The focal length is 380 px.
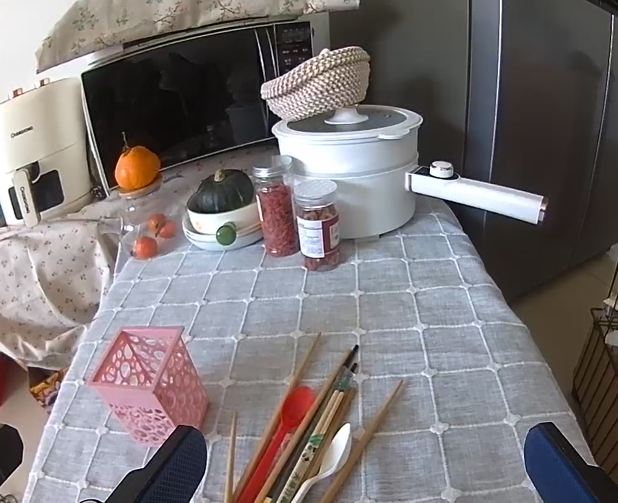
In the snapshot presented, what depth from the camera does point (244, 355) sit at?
42.1 centimetres

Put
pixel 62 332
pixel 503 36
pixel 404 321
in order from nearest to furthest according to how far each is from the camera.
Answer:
pixel 404 321, pixel 503 36, pixel 62 332

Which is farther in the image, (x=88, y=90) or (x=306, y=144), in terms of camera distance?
(x=88, y=90)

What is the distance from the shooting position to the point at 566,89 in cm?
58.6

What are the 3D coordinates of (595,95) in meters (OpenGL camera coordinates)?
(0.609, 0.390, -0.627)

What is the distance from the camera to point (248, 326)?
0.461m

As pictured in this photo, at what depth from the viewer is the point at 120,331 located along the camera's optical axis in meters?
0.333

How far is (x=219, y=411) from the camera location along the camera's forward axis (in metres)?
0.356

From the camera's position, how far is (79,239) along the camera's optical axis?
26.15 inches

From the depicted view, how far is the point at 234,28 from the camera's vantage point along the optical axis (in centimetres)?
62.1

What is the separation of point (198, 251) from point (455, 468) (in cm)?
51.7

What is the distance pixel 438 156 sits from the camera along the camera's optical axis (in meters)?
0.715

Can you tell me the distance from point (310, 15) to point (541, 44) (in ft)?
1.437

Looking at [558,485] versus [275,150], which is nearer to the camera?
[558,485]

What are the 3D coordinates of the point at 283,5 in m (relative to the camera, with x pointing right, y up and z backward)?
(-0.065, 0.462, -0.608)

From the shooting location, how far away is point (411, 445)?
292 millimetres

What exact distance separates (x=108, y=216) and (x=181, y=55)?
33.6cm

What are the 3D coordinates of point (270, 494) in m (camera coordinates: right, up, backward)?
(-0.038, -0.195, -0.266)

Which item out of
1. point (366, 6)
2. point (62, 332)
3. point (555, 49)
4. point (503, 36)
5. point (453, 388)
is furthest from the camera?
point (366, 6)

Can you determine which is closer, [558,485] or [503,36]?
[558,485]

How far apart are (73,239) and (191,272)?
1.000ft

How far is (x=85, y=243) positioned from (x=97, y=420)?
0.425 m

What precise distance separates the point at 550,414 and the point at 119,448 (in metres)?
0.438
